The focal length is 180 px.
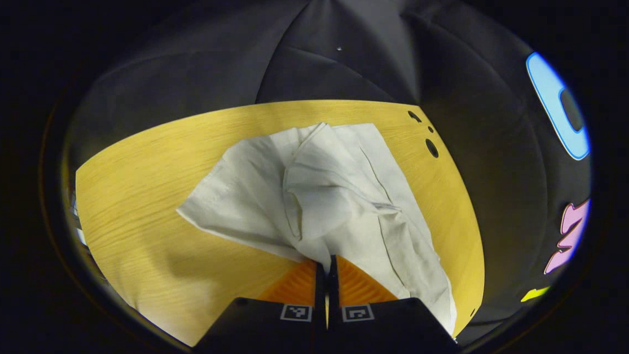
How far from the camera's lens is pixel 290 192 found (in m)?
0.14

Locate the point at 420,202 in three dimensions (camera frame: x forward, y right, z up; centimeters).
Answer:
(23.9, 16.8, -4.4)

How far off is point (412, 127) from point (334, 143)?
0.28m

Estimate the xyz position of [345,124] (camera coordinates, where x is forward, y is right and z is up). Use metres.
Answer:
(0.221, 0.040, 0.079)

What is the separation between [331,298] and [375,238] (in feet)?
0.30

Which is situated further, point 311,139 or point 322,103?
point 322,103

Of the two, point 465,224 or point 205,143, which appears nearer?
point 205,143

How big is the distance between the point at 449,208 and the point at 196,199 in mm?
415

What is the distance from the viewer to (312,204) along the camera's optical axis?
0.441 ft

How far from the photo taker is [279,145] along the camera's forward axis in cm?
14.9

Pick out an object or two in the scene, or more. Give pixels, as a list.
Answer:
- yellow wood-grain table (140, 200)

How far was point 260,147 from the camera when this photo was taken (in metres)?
0.14

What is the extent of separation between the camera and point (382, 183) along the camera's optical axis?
19.8 centimetres

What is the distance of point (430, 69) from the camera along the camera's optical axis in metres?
0.33

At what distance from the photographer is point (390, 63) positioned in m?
0.40

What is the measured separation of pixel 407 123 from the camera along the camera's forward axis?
0.34 m

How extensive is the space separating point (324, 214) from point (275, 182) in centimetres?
4.8
